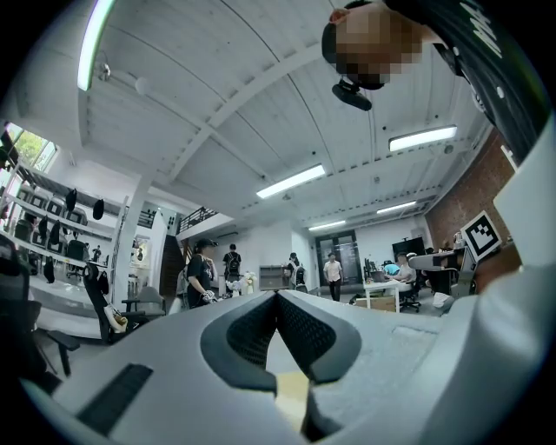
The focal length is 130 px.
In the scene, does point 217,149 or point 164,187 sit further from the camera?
point 164,187

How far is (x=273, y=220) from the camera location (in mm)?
4582

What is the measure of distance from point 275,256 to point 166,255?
577.8 cm

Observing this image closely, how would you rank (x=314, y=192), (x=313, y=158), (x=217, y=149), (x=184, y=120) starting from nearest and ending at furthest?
(x=184, y=120) < (x=217, y=149) < (x=313, y=158) < (x=314, y=192)

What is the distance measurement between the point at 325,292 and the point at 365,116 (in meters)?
6.02

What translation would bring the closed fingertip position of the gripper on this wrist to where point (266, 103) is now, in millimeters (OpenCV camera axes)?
(-142, -1480, 1128)

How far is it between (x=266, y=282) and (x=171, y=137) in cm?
384.3

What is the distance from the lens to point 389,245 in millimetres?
4432

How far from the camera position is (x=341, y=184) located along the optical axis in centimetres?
282.1

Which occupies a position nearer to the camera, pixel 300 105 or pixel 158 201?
pixel 300 105

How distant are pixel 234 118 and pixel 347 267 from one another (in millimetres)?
6308

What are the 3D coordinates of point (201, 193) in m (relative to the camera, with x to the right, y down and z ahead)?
(-1.795, -0.720, 2.801)

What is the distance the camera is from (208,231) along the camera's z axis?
4974 millimetres

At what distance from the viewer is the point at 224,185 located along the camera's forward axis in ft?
8.82

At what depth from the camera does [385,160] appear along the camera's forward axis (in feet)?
6.51

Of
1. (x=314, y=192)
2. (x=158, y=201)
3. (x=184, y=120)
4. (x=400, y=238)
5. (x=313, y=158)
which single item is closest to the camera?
(x=184, y=120)

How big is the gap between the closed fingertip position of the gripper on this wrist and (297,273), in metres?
3.09

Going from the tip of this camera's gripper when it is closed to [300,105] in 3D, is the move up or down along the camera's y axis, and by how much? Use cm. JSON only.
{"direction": "up", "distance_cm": 148.9}

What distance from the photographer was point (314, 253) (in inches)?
229.49

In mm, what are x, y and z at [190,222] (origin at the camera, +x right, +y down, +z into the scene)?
(-4591, -55, 6233)

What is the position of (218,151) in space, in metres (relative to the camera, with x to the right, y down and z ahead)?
(-0.946, -1.161, 1.852)

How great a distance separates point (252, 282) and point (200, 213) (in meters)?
5.46

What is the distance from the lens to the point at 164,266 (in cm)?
498.5

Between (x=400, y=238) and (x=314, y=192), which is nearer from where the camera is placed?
(x=314, y=192)

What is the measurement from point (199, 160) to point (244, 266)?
383.6cm

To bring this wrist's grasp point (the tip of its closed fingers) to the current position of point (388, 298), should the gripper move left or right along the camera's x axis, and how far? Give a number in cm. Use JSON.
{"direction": "right", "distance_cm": 194.8}

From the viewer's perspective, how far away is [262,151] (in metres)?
1.93
